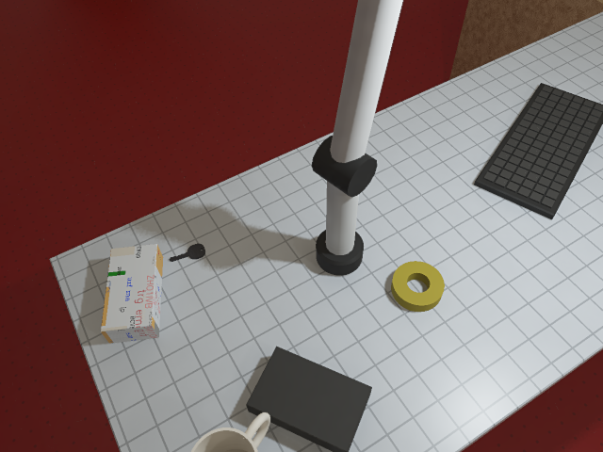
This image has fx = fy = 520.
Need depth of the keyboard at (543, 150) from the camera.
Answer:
34.3 in
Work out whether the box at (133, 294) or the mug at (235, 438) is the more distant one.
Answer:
The box
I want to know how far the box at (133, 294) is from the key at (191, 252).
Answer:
4.5 in
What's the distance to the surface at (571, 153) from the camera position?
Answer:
34.0 in
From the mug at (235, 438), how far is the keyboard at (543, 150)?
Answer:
26.6 in
